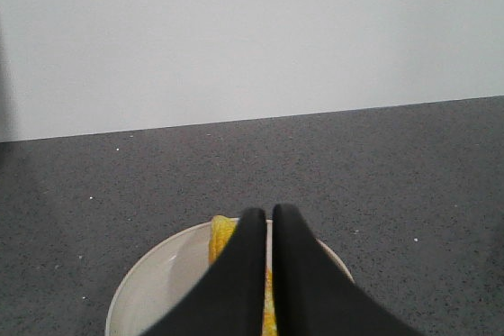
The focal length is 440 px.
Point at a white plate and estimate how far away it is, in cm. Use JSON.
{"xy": [174, 265], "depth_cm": 40.8}
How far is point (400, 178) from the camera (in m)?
0.544
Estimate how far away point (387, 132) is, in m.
0.644
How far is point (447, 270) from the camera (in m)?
0.414
